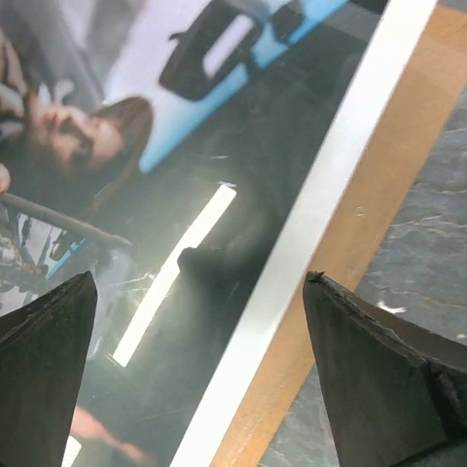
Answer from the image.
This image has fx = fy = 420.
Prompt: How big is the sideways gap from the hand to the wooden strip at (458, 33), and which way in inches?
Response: 4.2 in to the right

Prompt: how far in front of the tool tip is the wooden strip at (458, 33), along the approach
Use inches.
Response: approx. 3.5 in

